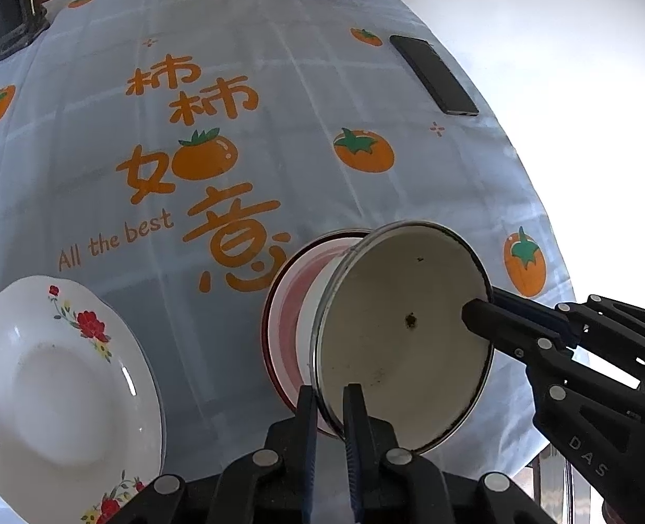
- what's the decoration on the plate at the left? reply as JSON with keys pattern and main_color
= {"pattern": "floral", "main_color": "red"}
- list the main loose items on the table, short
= phone, floral plate, white bowl, pink dish
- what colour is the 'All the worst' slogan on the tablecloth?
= The slogan actually reads 'All the best', and it's printed in orange.
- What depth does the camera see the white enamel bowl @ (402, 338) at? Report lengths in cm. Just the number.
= 16.6
